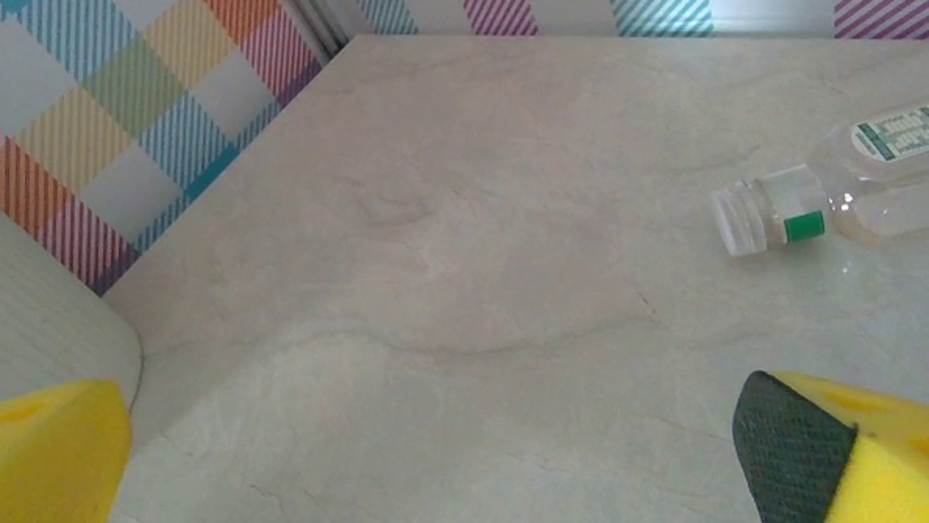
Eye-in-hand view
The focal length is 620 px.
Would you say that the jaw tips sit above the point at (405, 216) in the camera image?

no

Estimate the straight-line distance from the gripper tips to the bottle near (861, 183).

30.9cm

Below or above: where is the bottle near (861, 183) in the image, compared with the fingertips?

above

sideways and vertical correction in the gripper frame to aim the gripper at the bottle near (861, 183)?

21.9cm right, then 6.6cm down

